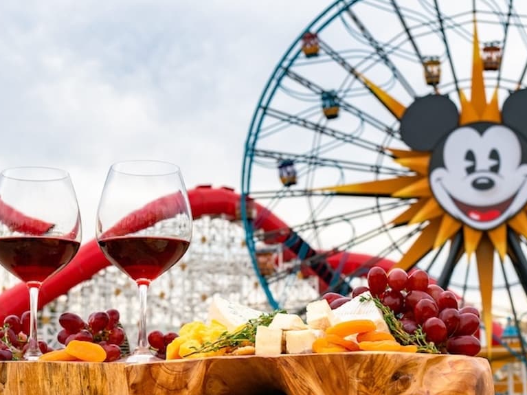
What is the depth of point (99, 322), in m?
1.688
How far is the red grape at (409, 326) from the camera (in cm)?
124.2
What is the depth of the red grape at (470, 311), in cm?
131.2
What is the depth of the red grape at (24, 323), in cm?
185.1
